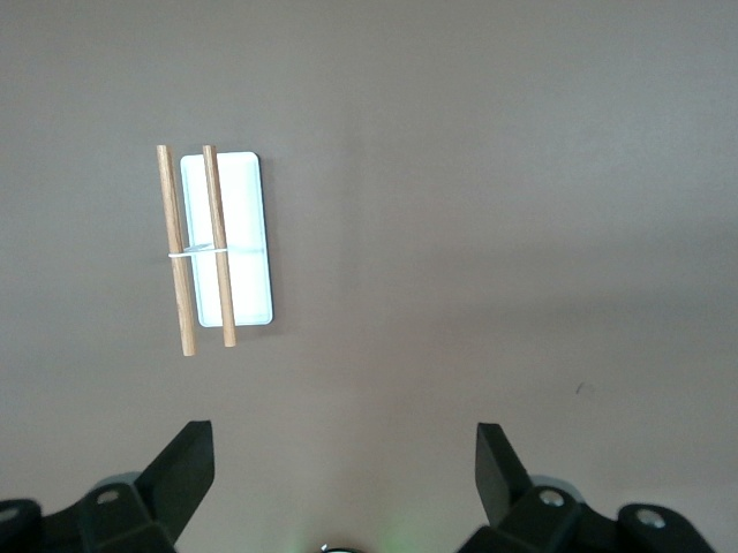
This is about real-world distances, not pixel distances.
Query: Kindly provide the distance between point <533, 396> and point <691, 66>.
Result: Around 503 millimeters.
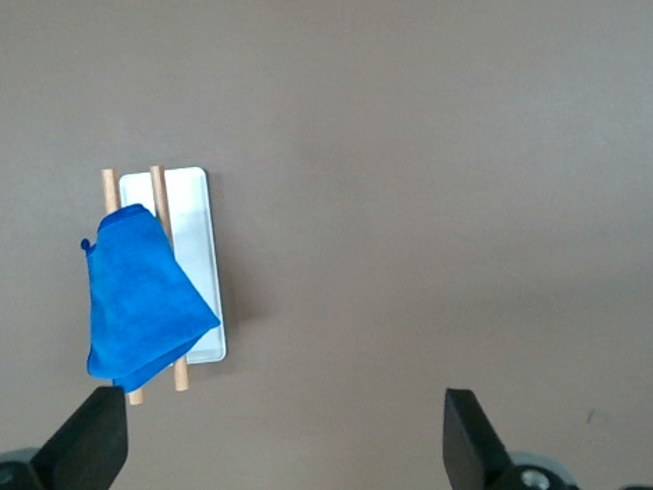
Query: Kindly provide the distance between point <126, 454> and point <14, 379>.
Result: Around 637 millimeters.
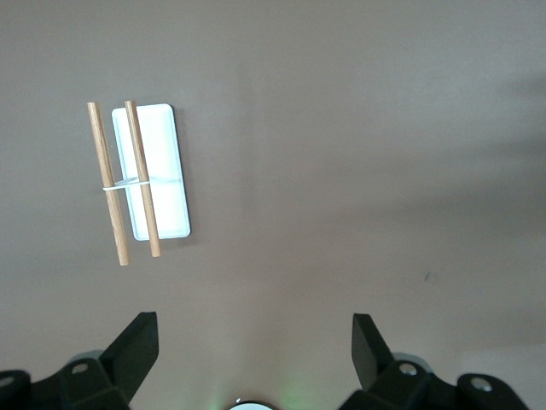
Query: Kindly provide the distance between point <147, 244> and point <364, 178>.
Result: Around 429 millimeters.
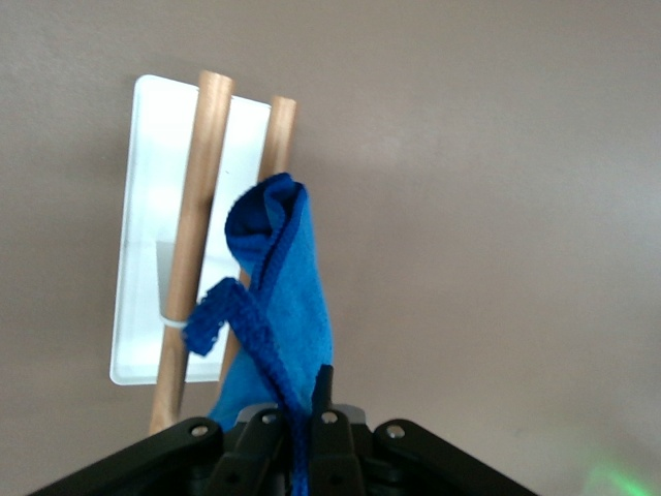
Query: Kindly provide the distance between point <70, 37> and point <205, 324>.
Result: Around 241 millimeters.
